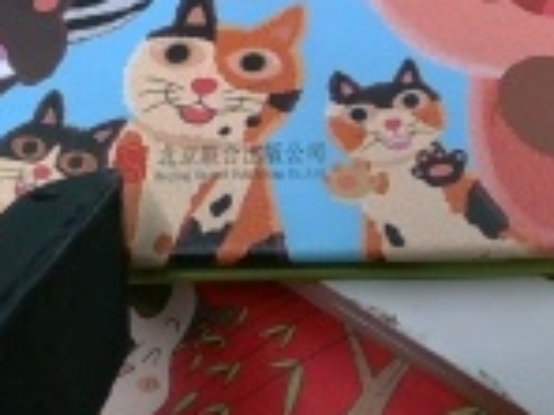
Input: What's the distance to pixel (297,117) from the camera position in inches? Digits only.
Output: 3.8
Input: Tell me how far into the scene pixel (391,334) sits, measured from the camera. Answer in inches. Digits only.
Output: 3.9
Input: Give me the depth of pixel (185,293). Answer in inches. Digits only.
Output: 4.7
Input: I'm wondering how far pixel (61,192) is from pixel (387,46). Answer in inches. Digits only.
Output: 1.7
